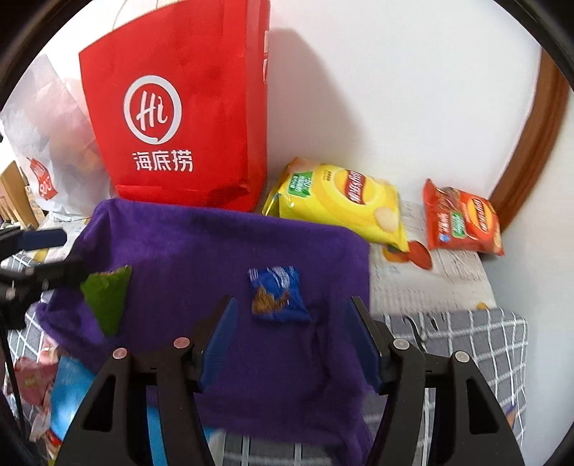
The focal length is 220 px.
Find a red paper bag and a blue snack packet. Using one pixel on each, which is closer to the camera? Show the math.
Red paper bag: at (176, 88), depth ~ 15.0 cm
Blue snack packet: at (278, 301), depth ~ 19.6 cm
Comparison: 15.0 < 19.6
Answer: red paper bag
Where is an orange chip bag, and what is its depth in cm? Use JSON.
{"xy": [461, 220], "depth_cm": 27.2}
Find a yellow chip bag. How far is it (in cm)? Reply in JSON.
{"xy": [311, 191], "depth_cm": 26.2}
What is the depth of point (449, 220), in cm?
27.3
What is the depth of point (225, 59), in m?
0.130
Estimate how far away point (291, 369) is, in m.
0.165
